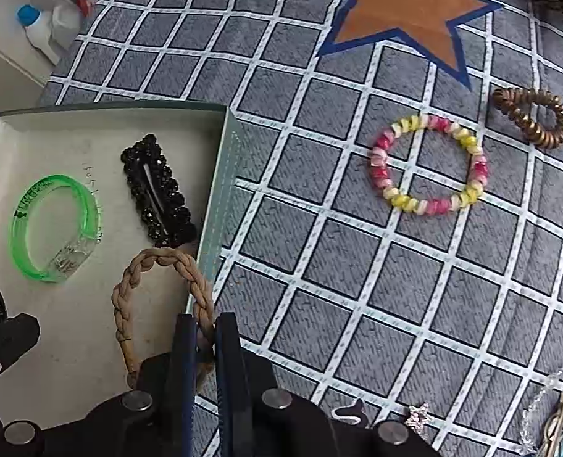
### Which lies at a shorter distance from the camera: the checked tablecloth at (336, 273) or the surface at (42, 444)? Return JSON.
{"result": "surface at (42, 444)"}

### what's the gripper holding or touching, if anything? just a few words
a tan braided bracelet

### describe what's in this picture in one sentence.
a black gripper is over a shallow box with a few bracelets in it, on a grey tablecloth with a white grid pattern where more bracelets and small trinkets are lying around.

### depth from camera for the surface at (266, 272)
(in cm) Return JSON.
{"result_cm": 21.6}

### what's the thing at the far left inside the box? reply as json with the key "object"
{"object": "green bracelet"}

